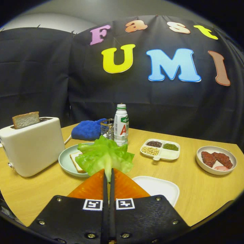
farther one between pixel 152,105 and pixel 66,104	pixel 66,104
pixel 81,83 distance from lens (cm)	96.8
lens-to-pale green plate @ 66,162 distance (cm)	31.0
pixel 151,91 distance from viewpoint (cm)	68.3
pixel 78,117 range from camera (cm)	106.6
